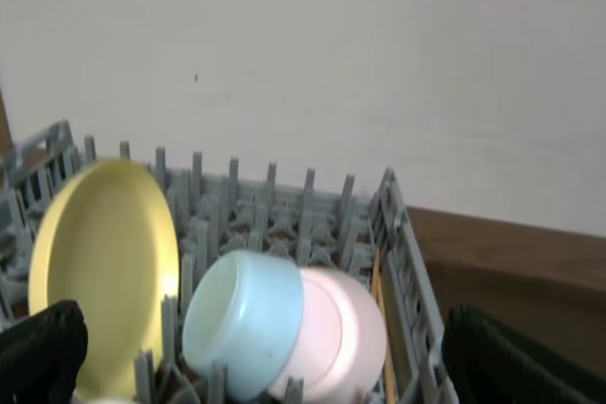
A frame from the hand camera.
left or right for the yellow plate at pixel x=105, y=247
Left

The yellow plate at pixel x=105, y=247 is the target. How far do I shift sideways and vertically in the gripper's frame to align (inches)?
4.9 inches left, 4.5 inches down

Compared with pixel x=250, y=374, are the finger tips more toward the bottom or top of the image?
Top

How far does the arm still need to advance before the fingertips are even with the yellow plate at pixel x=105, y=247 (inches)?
7.6 inches

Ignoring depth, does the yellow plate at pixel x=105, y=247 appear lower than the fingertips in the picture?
No

